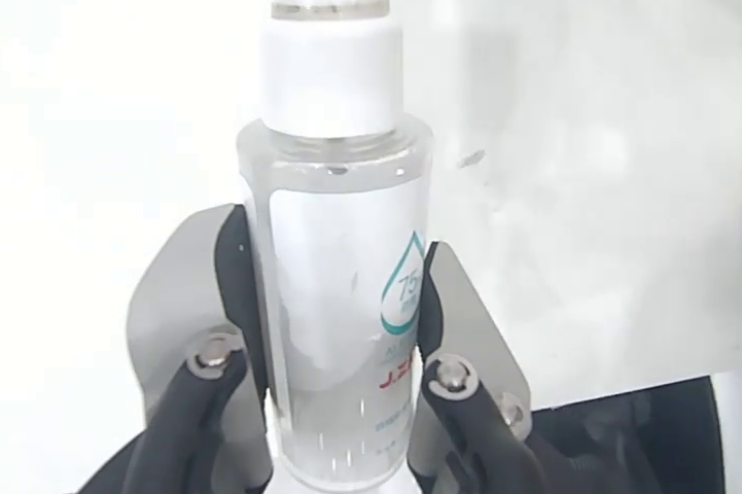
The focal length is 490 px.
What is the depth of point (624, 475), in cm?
68.4
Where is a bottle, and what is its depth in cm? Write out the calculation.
Position in the image: (331, 163)
Edges: (238, 146), (430, 160)
Span in pixels = sqrt((430 - 238)^2 + (160 - 146)^2) = 193 px
Physical span ≈ 3.9 cm
Depth = focal length * physical span / span in pixels = 490 * 3.9 / 193 = 9.9 cm
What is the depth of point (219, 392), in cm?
8.7
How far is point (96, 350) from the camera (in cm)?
26.4
